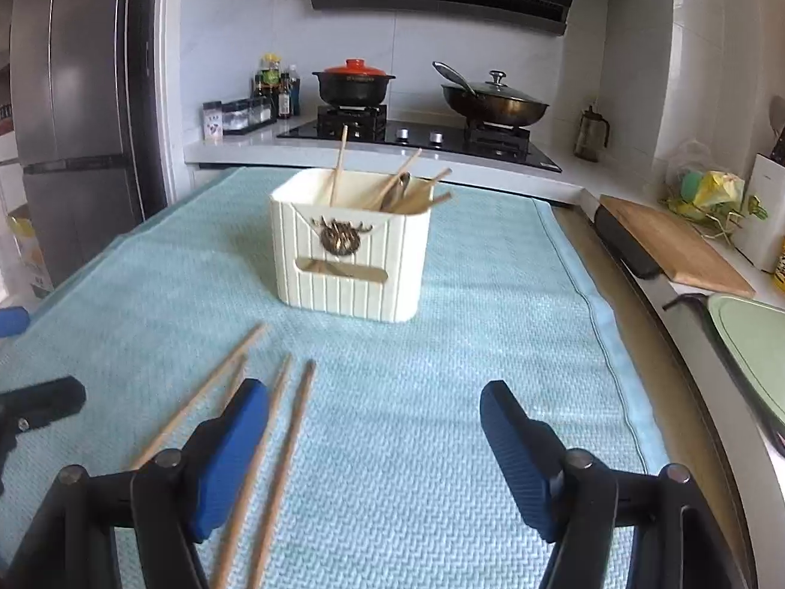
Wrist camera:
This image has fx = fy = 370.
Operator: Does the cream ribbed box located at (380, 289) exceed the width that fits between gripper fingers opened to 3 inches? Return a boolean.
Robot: true
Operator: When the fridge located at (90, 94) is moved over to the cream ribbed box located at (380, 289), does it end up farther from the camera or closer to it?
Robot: closer
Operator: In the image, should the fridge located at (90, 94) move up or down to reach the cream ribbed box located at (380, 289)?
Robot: down
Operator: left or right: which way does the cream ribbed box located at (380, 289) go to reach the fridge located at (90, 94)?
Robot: left
